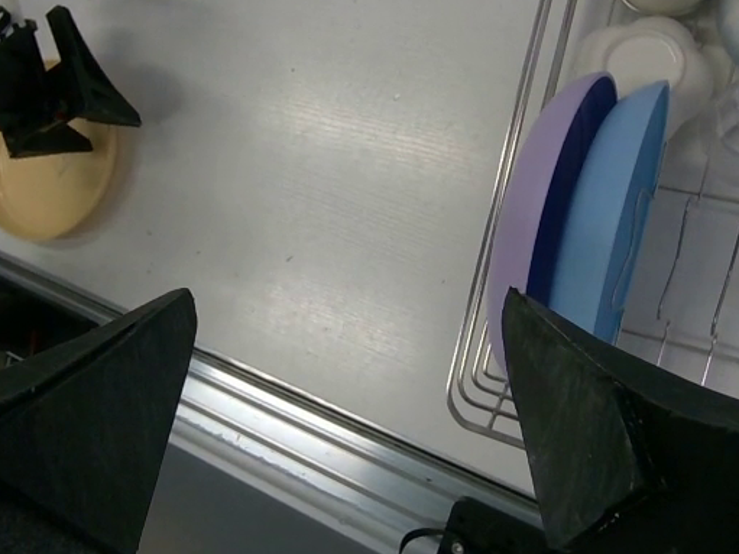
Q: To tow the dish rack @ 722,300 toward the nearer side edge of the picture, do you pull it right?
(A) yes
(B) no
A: A
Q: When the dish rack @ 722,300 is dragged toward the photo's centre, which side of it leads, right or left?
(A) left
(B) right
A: A
